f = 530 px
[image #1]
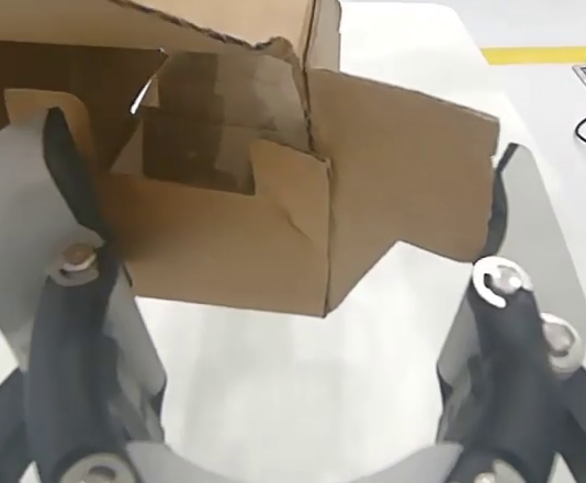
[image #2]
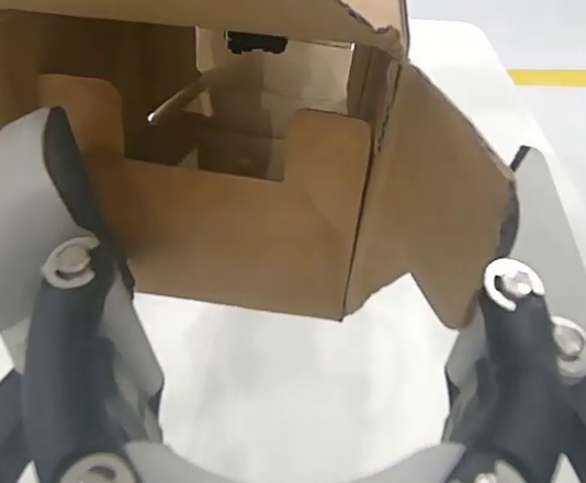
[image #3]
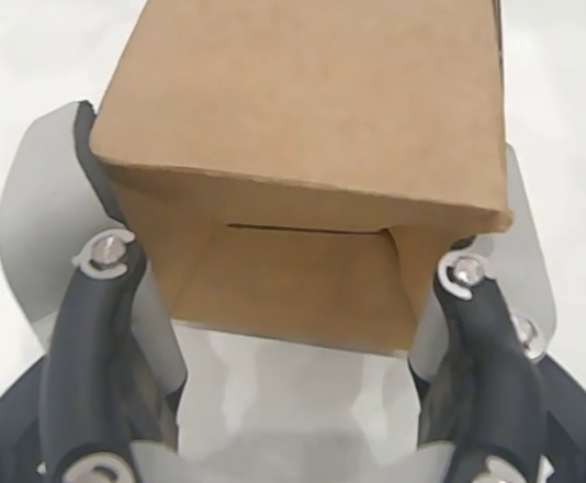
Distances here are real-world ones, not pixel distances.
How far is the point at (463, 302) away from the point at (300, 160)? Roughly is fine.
4 cm.
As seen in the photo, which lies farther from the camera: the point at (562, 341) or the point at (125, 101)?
The point at (562, 341).
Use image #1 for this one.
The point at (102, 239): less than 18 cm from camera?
Yep.
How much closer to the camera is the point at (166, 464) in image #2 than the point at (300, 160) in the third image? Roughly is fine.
3 cm.
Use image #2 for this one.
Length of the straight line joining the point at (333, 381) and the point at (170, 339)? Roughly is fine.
10 cm.
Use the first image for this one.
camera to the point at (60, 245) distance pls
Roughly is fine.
9 cm.
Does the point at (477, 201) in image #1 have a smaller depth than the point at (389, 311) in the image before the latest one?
Yep.
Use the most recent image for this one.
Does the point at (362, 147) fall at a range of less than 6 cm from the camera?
Nope.
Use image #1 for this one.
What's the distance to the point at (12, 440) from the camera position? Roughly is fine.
8 cm.
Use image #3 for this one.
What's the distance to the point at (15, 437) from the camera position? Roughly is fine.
9 cm.
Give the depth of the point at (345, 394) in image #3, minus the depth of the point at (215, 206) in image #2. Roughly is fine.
4 cm.
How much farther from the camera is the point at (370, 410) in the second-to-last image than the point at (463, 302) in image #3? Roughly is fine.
22 cm.
